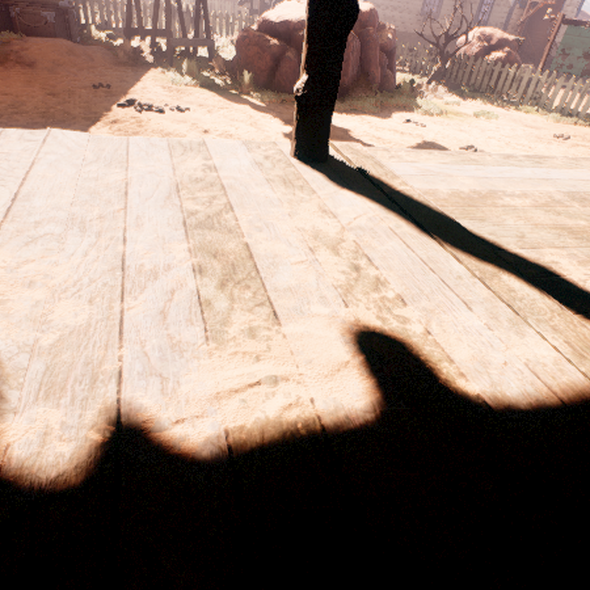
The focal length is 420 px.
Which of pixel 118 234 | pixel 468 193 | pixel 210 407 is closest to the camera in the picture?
pixel 210 407

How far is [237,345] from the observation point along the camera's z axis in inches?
52.4

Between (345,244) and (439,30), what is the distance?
93.8ft

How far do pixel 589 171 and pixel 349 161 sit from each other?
2.37 m

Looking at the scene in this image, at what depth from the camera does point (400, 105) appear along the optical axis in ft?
36.3

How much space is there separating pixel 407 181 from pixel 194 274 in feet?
5.94

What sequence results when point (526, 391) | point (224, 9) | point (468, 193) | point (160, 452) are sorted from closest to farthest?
point (160, 452), point (526, 391), point (468, 193), point (224, 9)

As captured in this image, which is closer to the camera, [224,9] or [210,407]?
[210,407]

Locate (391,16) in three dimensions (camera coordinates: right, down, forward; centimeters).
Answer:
(519, -1497, 2413)

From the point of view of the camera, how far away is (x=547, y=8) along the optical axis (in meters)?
21.3

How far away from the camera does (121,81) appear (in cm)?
925

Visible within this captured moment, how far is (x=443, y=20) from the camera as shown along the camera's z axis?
985 inches

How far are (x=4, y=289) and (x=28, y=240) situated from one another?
350mm

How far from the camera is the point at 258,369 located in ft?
4.10

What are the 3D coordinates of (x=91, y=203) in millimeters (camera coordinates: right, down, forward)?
(-992, -435, 2071)

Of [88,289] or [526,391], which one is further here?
[88,289]

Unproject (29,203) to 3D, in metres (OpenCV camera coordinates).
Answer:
(-1.22, -0.41, 1.95)

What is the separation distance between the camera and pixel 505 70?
44.5ft

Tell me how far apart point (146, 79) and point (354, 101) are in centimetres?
477

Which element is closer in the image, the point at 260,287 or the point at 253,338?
the point at 253,338

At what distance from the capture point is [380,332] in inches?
58.9

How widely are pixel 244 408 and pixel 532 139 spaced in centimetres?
1086

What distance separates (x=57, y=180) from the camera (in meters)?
2.22
